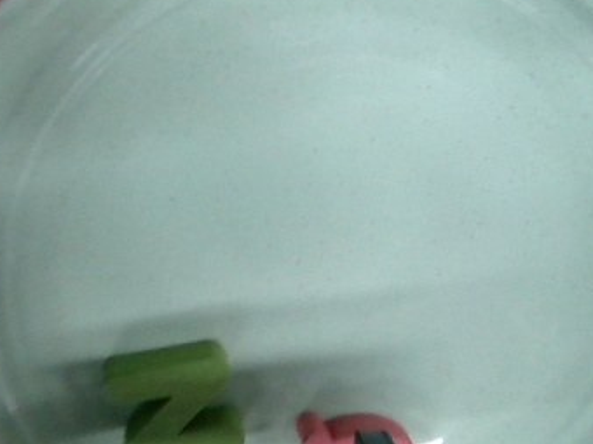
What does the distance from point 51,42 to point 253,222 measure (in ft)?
0.202

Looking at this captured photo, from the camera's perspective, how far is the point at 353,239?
0.166m

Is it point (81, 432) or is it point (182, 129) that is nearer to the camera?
point (182, 129)

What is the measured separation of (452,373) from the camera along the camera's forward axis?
183 mm

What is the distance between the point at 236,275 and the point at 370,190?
3.8 centimetres

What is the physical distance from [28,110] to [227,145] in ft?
0.145

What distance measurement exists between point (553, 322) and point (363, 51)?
0.283ft

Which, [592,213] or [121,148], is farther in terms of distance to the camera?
[592,213]

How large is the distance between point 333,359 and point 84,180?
7.8cm

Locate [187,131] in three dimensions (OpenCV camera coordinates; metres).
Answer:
(-0.025, -0.020, 0.149)

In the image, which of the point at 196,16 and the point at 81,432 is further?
the point at 81,432

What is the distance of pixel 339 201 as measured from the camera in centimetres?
16.1

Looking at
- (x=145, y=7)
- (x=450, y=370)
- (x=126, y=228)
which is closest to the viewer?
(x=145, y=7)

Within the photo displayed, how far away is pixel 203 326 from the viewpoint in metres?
0.167

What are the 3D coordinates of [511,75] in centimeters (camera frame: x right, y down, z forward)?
(4.7, -3.3, 15.7)

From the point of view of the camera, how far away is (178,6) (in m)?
0.137

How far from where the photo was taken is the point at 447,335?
17.9cm

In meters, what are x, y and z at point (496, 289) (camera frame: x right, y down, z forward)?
(0.049, 0.017, 0.176)

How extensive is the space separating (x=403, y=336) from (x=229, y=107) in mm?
74

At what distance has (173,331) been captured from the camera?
0.167m

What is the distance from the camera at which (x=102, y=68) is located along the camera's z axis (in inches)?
5.47

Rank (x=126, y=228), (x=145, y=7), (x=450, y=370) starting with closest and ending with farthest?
(x=145, y=7), (x=126, y=228), (x=450, y=370)

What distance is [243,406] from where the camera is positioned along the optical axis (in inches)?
6.97
